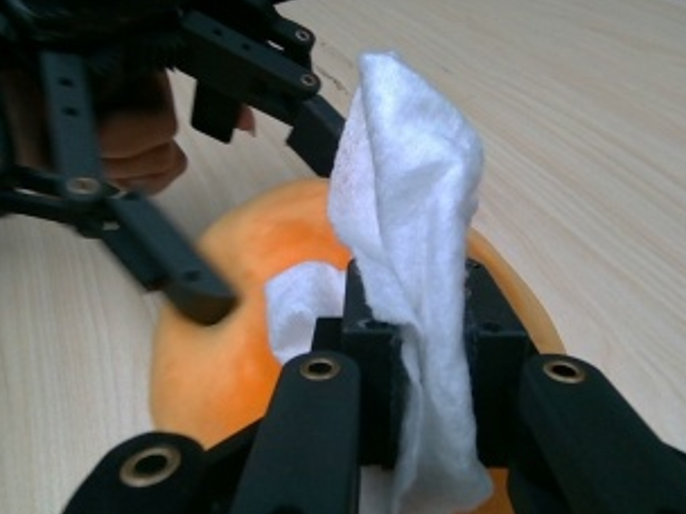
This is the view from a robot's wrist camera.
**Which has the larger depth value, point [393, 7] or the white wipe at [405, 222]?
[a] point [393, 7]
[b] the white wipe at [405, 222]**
[a]

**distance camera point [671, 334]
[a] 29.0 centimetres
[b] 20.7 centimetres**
[b]

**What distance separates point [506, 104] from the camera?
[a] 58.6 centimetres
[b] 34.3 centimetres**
[b]

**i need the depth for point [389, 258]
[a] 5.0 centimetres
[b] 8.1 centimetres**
[b]

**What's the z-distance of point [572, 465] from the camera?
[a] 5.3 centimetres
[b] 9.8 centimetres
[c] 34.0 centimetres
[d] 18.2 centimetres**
[a]

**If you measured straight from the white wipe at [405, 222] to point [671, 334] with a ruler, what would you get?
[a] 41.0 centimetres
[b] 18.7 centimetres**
[b]

